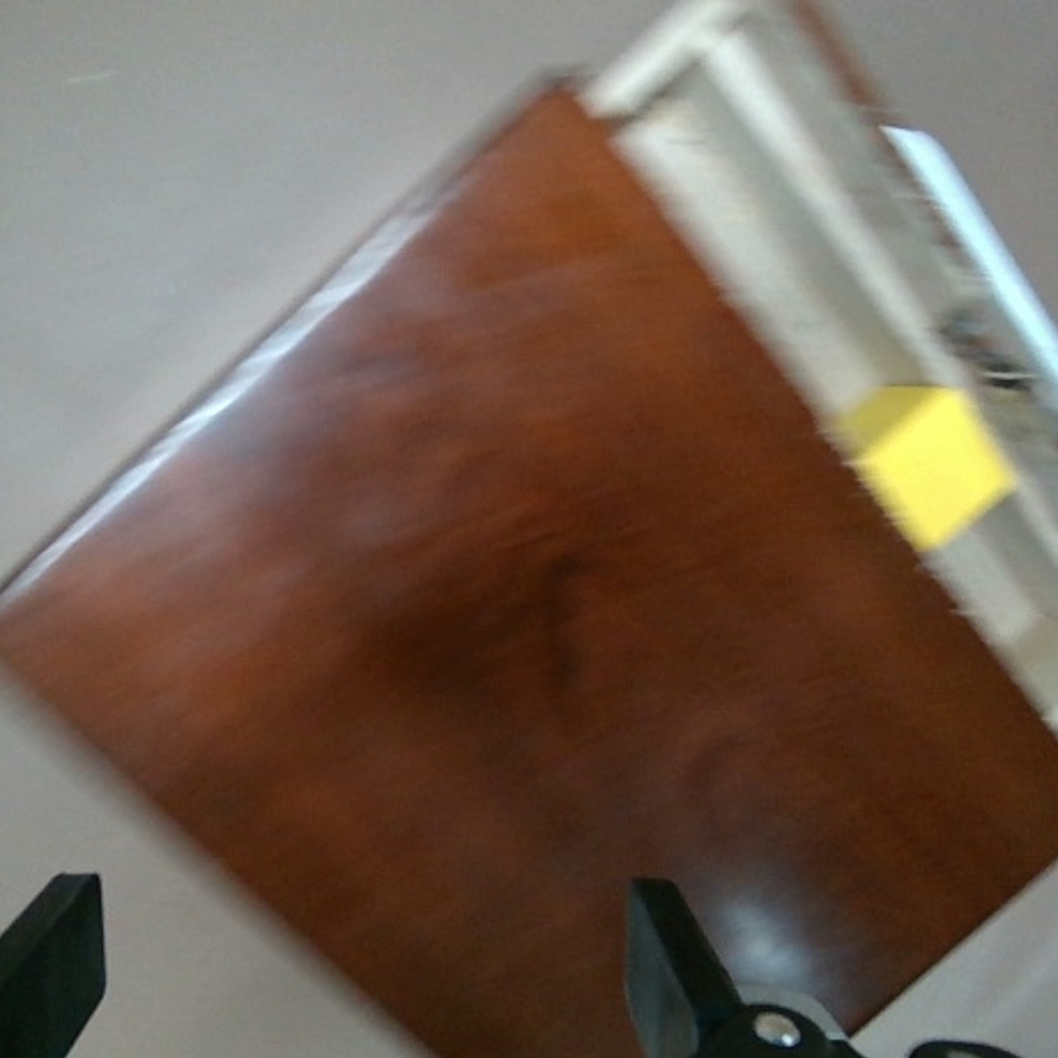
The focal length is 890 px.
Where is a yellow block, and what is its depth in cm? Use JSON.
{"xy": [923, 461], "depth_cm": 34.9}
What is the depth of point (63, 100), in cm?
43.6
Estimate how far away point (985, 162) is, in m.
0.494
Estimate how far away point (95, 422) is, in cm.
46.7
